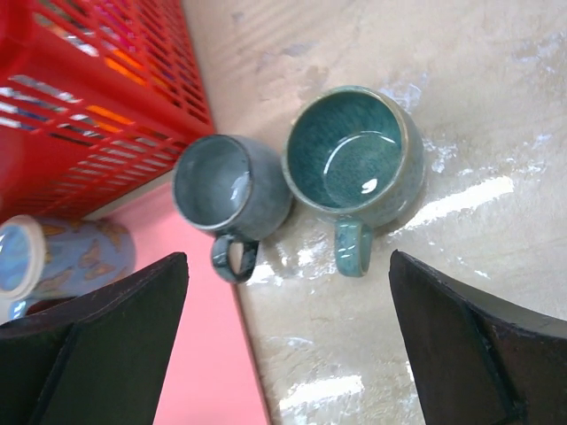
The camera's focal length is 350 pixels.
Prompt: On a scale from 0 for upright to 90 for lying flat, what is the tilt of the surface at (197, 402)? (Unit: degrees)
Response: about 89 deg

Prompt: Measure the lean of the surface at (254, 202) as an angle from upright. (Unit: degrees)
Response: about 17 deg

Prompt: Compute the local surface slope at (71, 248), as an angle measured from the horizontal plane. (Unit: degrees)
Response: about 90 deg

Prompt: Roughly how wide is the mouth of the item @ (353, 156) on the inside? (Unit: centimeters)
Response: about 8.7 centimetres

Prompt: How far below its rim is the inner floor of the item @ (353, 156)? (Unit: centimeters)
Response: about 7.5 centimetres

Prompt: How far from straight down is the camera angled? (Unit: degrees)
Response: about 25 deg

